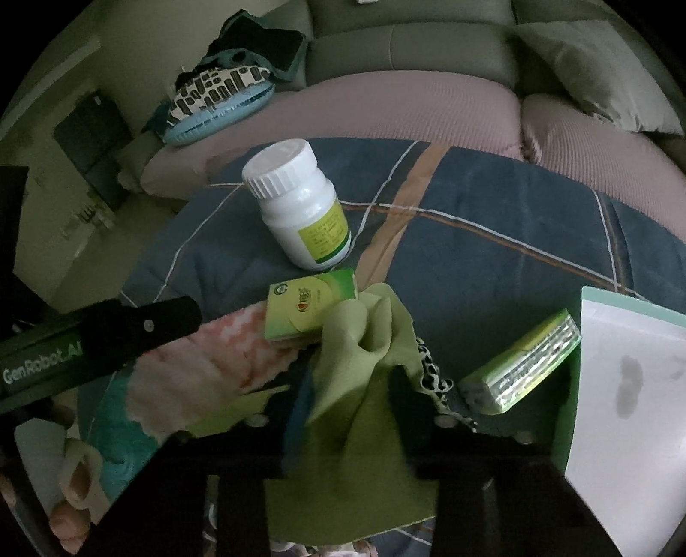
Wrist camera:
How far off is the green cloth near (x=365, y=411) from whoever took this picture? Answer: Roughly 10.2 cm.
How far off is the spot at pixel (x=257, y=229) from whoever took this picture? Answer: Roughly 25.5 cm.
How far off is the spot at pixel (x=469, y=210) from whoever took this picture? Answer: Roughly 19.9 cm.
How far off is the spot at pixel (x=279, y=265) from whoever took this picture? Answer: Roughly 22.4 cm.
